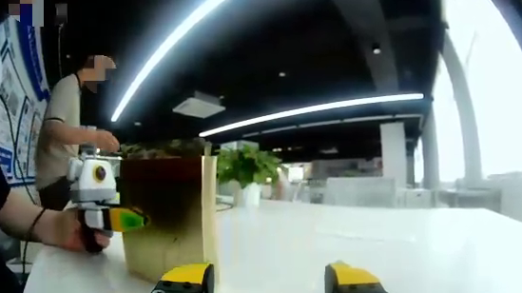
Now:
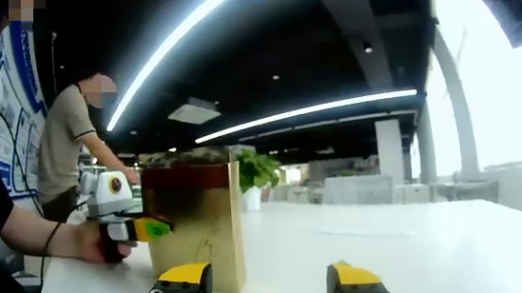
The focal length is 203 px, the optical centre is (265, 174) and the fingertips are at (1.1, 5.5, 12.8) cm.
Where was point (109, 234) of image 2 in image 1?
[86, 221]
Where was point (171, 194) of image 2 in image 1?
[146, 185]
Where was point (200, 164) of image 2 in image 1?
[175, 155]
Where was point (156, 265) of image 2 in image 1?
[129, 257]
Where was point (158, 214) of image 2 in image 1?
[133, 205]
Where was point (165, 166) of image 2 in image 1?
[144, 156]
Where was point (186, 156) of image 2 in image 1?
[165, 148]
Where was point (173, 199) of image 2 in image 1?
[148, 190]
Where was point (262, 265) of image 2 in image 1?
[254, 265]
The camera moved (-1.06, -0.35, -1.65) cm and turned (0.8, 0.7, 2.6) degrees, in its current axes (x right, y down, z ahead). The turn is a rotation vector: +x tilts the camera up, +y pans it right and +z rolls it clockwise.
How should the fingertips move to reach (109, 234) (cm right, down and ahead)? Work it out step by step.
Match in image 1: (86, 221)
Lens distortion: too large to triangulate
Depth ≈ 20.0 cm
Right of the camera ≈ -20.6 cm
Down from the camera ≈ 8.0 cm
Offset = (right, down, depth) - fingertips = (-20.6, 8.0, 20.0) - (1.1, 5.5, 12.8) = (-21.7, 2.5, 7.2) cm
Would the fingertips close on that exact spot? no
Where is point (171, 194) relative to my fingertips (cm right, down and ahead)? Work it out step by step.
Match in image 1: (146, 185)
Lens distortion: too large to triangulate
Depth ≈ 21.9 cm
Right of the camera ≈ -11.0 cm
Down from the camera ≈ 2.4 cm
Offset = (right, down, depth) - fingertips = (-11.0, 2.4, 21.9) - (1.1, 5.5, 12.8) = (-12.1, -3.1, 9.1) cm
Would the fingertips close on that exact spot? no
